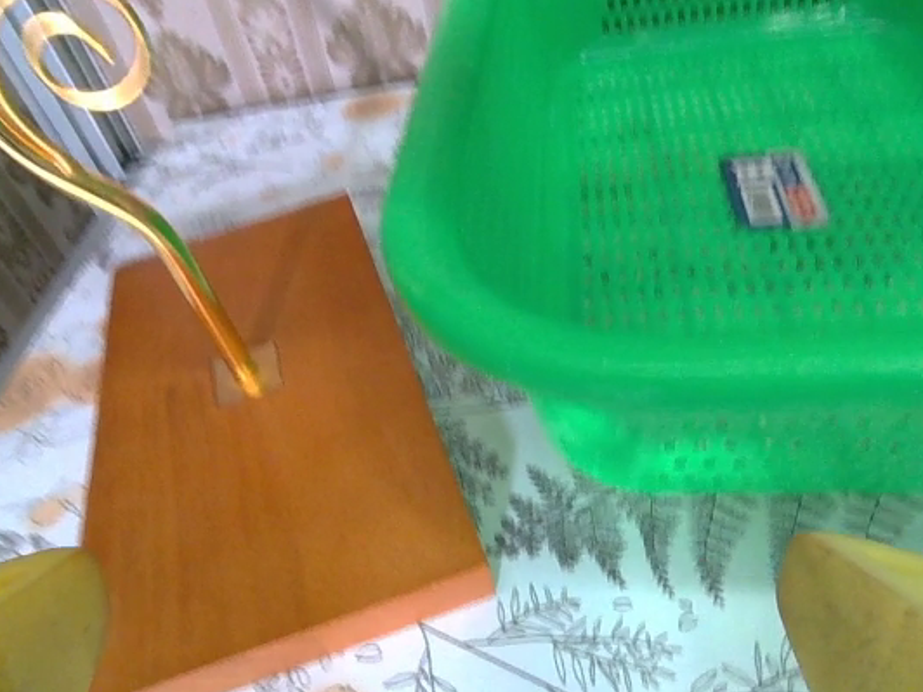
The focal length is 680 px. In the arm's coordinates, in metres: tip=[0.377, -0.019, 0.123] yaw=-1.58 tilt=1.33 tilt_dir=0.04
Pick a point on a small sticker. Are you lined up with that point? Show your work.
Small sticker: at (772, 191)
Where the gripper would land, going straight down: below the picture
Error right in the picture ~ 0.134 m
Error up in the picture ~ 0.209 m
Picture right, in the arm's axes = (cos(yaw), sin(yaw)) = (cos(-1.58), sin(-1.58)) = (-0.009, -1.000)
Picture up, in the arm's axes = (-sin(yaw), cos(yaw)) = (1.000, -0.009)
Move = error right * picture right + error up * picture up = 0.134 * (-0.009, -1.000) + 0.209 * (1.000, -0.009) = (0.208, -0.136) m
Target = tip + move = (0.377, -0.019) + (0.208, -0.136) = (0.585, -0.155) m
Length of the move = sqrt(0.208**2 + (-0.136)**2) = 0.249 m
Lined up (within 0.02 m)? 0.249 >= 0.02, so no
